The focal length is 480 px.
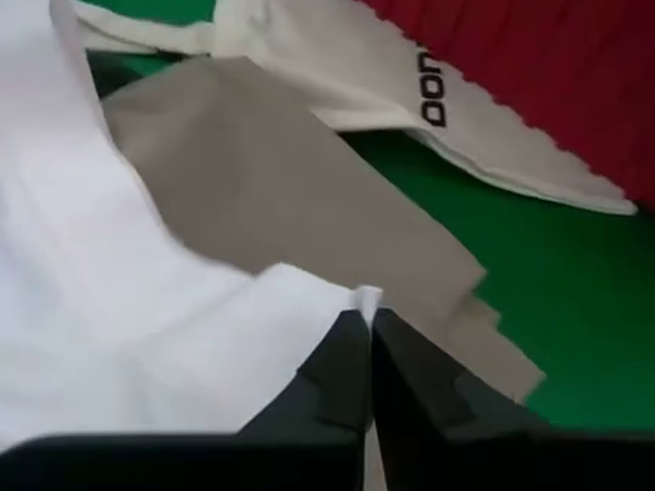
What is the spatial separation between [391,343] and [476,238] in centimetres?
27.0

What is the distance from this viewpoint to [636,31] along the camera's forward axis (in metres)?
0.295

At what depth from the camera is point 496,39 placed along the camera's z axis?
0.366 metres

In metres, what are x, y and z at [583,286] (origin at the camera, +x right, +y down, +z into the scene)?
(0.179, 0.029, 0.335)

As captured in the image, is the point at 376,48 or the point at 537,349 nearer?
the point at 537,349

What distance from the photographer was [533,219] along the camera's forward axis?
13.99 inches

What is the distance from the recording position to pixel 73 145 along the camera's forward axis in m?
0.216

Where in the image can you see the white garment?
[361,300]

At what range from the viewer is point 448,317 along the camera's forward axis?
0.238 meters

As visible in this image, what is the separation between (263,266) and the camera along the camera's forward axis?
0.783ft

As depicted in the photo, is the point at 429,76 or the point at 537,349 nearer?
the point at 537,349

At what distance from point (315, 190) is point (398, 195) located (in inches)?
1.80

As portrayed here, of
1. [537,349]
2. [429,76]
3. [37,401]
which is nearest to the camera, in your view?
[37,401]

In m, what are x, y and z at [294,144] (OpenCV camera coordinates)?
(-0.018, -0.057, 0.273)

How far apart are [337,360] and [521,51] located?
0.353 metres

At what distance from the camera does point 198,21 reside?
1.245 feet

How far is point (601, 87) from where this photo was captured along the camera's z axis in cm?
33.4

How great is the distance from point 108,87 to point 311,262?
0.538 ft
